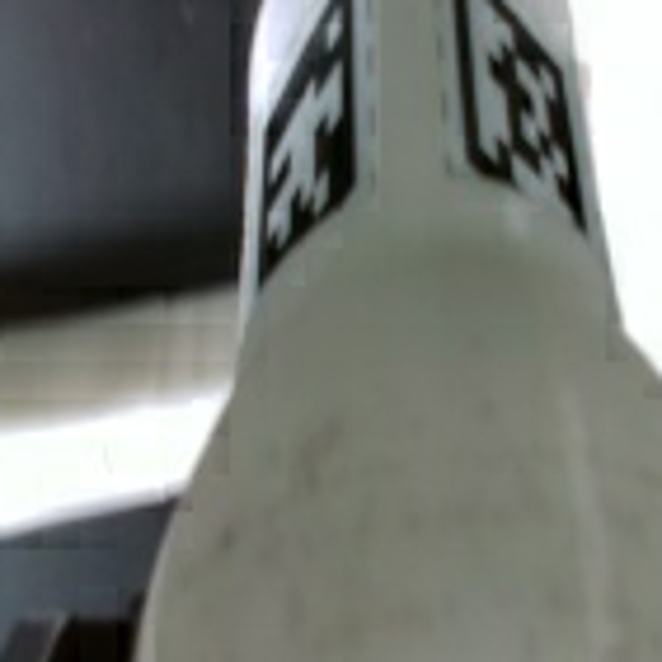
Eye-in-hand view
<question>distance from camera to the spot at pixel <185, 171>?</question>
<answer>229mm</answer>
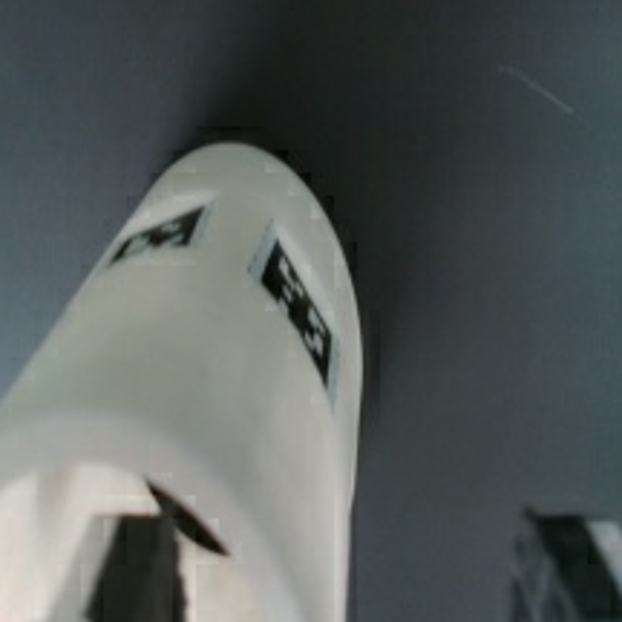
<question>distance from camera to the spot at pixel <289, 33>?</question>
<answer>146mm</answer>
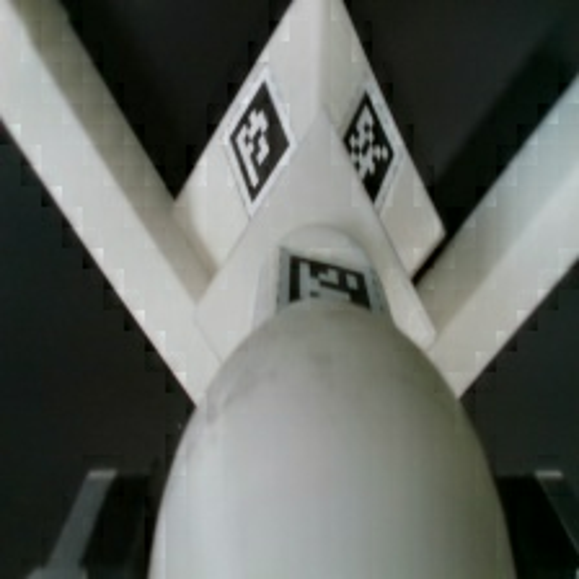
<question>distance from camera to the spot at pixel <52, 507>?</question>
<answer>229mm</answer>
